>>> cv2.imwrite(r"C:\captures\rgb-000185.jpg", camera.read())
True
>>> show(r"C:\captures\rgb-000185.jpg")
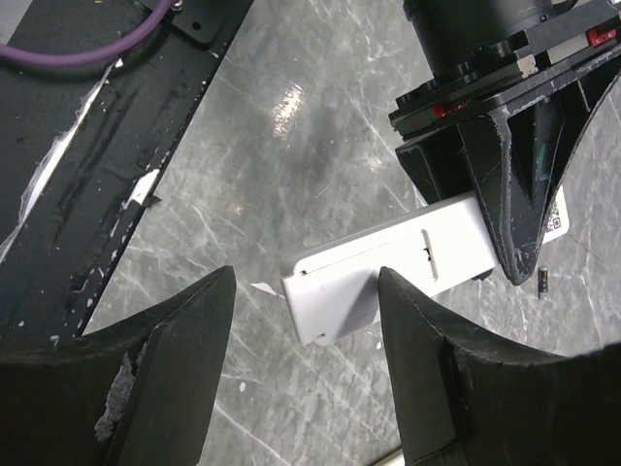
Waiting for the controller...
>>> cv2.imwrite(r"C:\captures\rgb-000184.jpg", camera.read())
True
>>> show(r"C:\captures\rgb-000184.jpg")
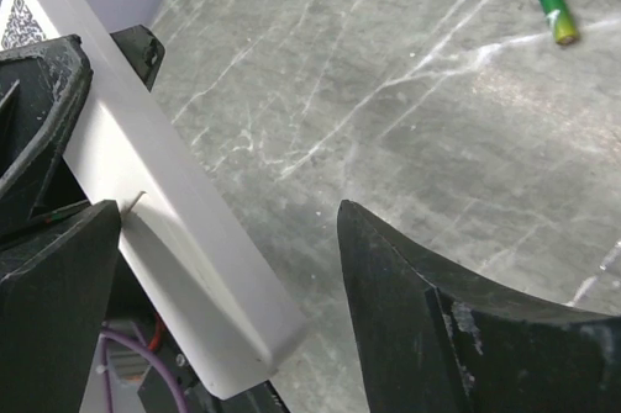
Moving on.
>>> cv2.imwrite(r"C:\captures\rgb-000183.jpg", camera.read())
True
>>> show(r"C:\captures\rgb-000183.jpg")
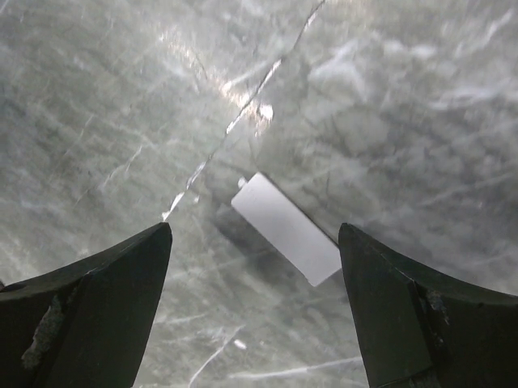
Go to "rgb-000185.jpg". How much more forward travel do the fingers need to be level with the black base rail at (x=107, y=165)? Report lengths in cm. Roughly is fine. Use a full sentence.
Depth-wise, along the approach, the black base rail at (x=107, y=165) lies in front of the fingers by 13 centimeters.
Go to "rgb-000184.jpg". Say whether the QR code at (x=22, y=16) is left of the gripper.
Yes
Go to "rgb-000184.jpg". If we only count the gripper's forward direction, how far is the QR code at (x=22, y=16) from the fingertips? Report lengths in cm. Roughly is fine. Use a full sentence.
Counting only the direction the gripper points, the QR code at (x=22, y=16) is ahead of the jaw tips by 5 centimeters.
